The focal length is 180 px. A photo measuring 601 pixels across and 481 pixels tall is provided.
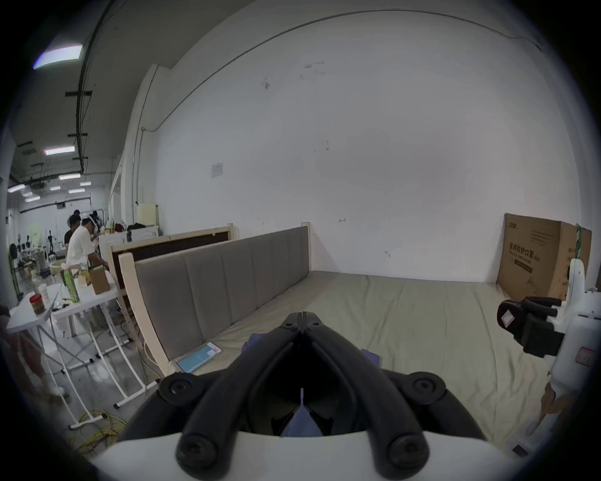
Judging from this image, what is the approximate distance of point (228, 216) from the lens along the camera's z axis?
1793mm

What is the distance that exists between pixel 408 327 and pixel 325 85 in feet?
5.763

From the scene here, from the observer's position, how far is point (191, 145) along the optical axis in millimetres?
2005

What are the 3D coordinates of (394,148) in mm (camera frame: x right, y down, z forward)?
(638, -632, 1003)

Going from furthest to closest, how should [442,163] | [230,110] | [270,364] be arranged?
[230,110]
[442,163]
[270,364]

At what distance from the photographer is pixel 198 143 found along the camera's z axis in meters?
1.910

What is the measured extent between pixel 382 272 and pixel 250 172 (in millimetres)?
1427

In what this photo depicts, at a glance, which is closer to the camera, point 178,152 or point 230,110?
point 230,110

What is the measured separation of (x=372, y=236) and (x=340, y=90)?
1198 mm

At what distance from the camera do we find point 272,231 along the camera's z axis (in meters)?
1.558

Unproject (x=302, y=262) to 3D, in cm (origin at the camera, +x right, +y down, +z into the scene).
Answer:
(1.3, 14.8, 125.9)

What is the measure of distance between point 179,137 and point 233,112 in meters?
1.386

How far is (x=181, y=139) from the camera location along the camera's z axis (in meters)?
2.130

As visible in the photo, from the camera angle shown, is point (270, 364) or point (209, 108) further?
point (209, 108)

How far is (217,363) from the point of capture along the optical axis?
1.490 ft

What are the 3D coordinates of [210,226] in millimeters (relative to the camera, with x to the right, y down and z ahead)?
(-1085, -175, 1971)

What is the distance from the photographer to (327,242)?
4.417 feet

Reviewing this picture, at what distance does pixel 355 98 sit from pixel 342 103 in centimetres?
10.7

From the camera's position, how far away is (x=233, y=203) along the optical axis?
1.726m

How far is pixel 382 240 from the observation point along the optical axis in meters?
1.154

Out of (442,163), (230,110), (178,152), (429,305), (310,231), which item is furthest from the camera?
(178,152)

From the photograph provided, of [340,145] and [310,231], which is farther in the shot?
[310,231]

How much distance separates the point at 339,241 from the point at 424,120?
1113mm
